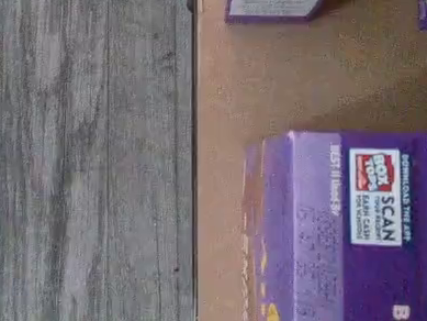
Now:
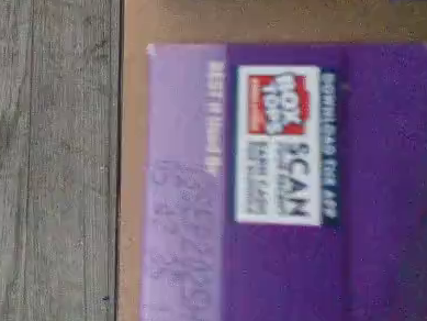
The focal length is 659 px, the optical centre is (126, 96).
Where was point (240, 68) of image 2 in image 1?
[351, 150]
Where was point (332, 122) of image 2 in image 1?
[407, 184]
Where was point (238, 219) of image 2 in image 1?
[353, 242]
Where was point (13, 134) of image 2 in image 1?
[94, 133]
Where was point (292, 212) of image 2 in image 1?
[385, 238]
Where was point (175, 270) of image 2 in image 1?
[313, 272]
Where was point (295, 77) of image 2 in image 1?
[385, 156]
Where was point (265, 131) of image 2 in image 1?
[367, 189]
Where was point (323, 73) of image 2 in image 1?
[402, 153]
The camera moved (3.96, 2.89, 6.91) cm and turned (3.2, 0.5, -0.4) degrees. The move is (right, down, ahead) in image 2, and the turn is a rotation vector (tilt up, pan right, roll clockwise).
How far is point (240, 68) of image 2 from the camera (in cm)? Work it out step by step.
Match in image 1: (351, 150)
Lens distortion: small
Corrected for the turn = (351, 150) rotated by (-3.2, -0.5, 0.4) degrees = (345, 189)
Parallax in y = 189 - 68 = 121 px
Pixels from centre = 189 - 96 = 93 px
Depth = (focal length * move down - pixels from centre * move ahead) / parallax = (659 * 2.89 - 93 * 6.91) / 121 = (1904.51 - 642.63) / 121 = 1261.88 / 121 = 10.4 cm
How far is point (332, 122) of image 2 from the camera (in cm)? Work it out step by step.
Match in image 1: (407, 184)
Lens distortion: small
Corrected for the turn = (407, 184) rotated by (-3.2, -0.5, 0.4) degrees = (402, 223)
Parallax in y = 223 - 122 = 101 px
Pixels from centre = 223 - 96 = 127 px
Depth = (focal length * move down - pixels from centre * move ahead) / parallax = (659 * 2.89 - 127 * 6.91) / 101 = (1904.51 - 877.57) / 101 = 1026.94 / 101 = 10.2 cm
